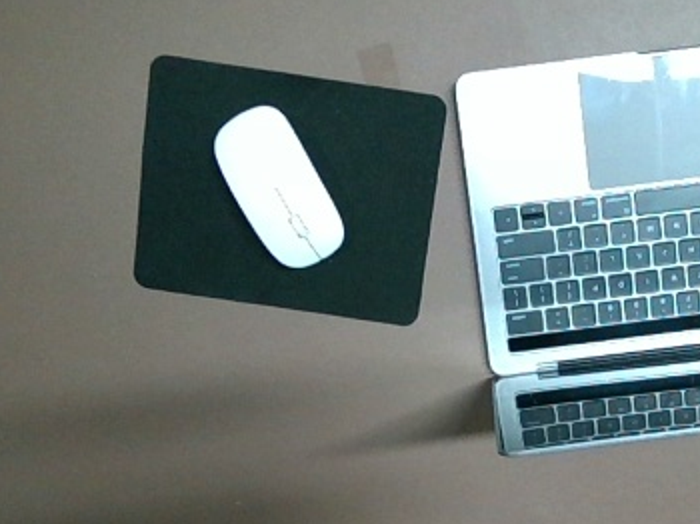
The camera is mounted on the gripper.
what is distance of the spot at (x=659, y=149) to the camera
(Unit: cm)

52 centimetres

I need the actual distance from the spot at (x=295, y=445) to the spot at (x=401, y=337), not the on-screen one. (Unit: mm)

114 millimetres

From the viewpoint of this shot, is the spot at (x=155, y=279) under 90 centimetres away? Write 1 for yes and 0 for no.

1

